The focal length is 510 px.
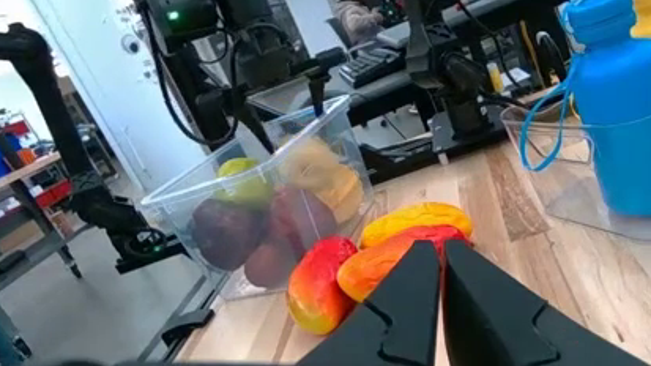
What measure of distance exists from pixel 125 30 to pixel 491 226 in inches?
167.54

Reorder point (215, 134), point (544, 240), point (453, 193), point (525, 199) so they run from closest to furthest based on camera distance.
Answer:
point (544, 240) < point (525, 199) < point (453, 193) < point (215, 134)

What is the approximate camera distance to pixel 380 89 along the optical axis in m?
1.18

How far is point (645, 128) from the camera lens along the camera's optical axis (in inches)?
13.86

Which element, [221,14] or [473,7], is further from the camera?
[473,7]

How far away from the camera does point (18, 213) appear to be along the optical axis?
379.4 cm

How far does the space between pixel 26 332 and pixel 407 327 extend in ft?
13.16

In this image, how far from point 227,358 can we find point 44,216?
3801 millimetres

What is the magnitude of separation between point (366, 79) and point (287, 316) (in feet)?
2.97

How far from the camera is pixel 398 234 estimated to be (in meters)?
0.47

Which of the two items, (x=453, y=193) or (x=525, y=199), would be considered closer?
(x=525, y=199)

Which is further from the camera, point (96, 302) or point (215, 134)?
point (96, 302)

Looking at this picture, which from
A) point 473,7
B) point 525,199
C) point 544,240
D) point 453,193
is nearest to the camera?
point 544,240

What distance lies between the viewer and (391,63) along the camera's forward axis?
4.243 feet

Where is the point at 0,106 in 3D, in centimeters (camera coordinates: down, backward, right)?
(-69.4, -494.1, -289.8)

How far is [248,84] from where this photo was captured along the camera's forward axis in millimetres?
630

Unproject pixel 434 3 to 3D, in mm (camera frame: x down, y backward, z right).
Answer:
(-251, -694, 153)

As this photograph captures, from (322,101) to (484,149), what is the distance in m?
0.25

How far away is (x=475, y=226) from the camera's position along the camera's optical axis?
51.7 cm

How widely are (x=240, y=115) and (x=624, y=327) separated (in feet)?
1.80

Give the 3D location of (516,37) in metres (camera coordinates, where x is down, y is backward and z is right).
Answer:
(-0.363, -1.208, 0.475)

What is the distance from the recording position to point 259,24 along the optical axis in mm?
587

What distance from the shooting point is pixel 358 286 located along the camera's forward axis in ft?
1.43
